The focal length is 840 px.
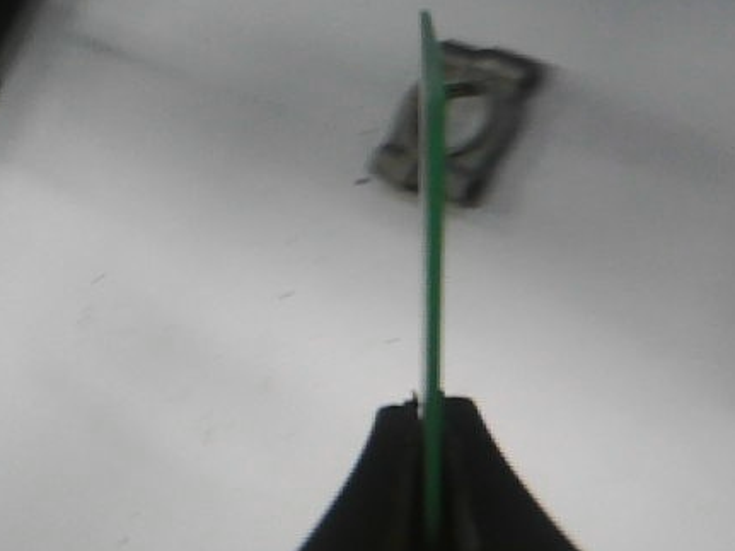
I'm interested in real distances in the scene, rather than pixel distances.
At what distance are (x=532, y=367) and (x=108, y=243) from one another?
0.623 feet

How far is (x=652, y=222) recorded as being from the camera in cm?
25.6

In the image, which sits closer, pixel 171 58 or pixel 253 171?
pixel 253 171

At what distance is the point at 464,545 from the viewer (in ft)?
0.266

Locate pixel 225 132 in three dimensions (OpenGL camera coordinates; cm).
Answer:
(-5.7, 5.8, -34.2)

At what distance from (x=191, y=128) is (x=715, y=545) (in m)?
0.247

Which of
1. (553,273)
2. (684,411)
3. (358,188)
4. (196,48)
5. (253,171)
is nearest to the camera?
(684,411)

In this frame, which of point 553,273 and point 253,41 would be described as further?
point 253,41

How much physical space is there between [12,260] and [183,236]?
0.299 ft

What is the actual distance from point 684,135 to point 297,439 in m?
0.164

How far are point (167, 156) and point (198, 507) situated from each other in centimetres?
14.2

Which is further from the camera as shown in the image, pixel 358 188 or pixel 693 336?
pixel 358 188

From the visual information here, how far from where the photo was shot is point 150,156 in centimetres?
35.8

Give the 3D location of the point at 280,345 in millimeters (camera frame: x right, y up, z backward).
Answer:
(-31, -25, -308)

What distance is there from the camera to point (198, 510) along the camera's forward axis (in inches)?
12.12

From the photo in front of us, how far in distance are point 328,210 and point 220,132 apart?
0.065m

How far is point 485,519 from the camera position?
0.083 metres

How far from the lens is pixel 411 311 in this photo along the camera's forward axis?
0.287 meters

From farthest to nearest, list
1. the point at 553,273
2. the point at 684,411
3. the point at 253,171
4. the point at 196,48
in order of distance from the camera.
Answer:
the point at 196,48 > the point at 253,171 > the point at 553,273 > the point at 684,411

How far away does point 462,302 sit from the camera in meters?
0.279

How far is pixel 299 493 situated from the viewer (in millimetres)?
291

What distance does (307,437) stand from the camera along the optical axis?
294 mm

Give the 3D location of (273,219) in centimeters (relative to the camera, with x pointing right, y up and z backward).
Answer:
(-3.6, 2.2, -32.2)
